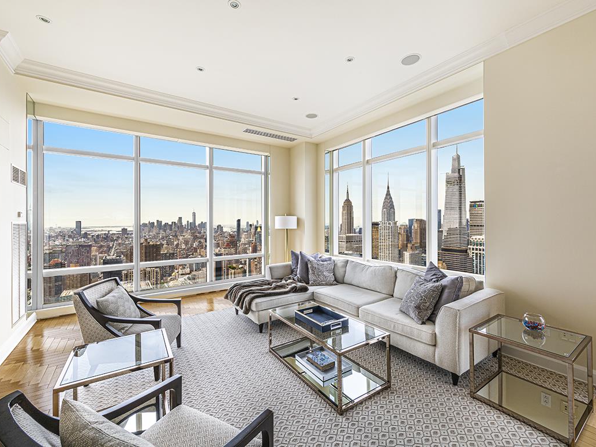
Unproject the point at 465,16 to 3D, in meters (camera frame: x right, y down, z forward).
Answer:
(1.51, -1.86, 2.51)

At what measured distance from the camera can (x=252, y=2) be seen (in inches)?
92.7

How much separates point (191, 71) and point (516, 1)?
3298mm

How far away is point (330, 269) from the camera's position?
14.6ft

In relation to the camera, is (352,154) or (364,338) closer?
(364,338)

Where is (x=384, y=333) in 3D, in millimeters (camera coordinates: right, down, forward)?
(765, 966, 2468)

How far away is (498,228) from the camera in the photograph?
2.94 meters

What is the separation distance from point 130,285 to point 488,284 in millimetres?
5319

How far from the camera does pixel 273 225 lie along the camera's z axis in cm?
622

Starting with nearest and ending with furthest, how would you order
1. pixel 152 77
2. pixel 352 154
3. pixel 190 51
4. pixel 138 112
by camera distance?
1. pixel 190 51
2. pixel 152 77
3. pixel 138 112
4. pixel 352 154

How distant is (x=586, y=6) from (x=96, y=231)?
6434mm

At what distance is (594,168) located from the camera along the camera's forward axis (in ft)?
7.62

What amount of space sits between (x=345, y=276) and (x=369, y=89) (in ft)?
9.05

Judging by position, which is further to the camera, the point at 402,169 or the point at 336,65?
the point at 402,169

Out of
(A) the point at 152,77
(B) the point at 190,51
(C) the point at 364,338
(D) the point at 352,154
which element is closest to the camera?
(C) the point at 364,338

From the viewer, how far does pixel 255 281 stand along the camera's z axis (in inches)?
168

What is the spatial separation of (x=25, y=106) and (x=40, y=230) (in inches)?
66.6

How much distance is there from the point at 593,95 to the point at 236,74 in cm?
351

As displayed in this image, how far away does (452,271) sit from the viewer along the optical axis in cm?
366

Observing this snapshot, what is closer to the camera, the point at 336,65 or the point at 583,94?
the point at 583,94

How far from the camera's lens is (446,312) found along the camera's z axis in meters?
2.38

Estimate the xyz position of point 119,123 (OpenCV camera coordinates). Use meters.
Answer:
(-2.91, -1.64, 4.60)

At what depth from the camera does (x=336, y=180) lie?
5783 mm
